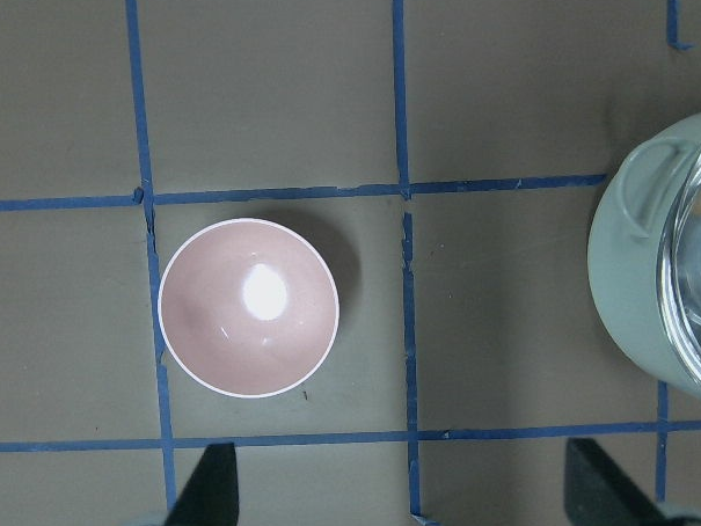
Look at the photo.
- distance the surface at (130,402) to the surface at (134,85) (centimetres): 29.9
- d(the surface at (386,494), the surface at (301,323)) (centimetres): 18.9
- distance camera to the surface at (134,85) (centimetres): 48.8
